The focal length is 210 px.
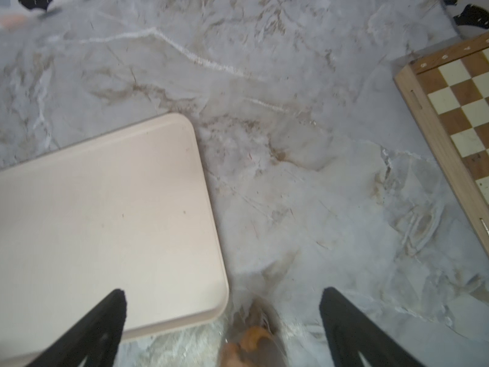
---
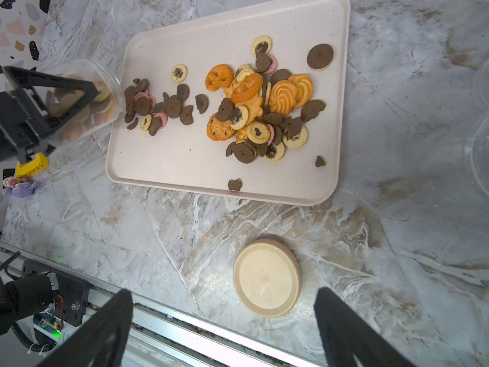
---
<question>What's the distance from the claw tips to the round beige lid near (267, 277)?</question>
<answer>6.7 in</answer>
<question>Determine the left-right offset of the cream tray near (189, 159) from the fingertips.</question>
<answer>left by 2.3 in</answer>
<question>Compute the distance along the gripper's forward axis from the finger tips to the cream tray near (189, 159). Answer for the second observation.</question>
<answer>9.6 in</answer>
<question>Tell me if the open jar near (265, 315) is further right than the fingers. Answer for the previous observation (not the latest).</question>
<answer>yes</answer>
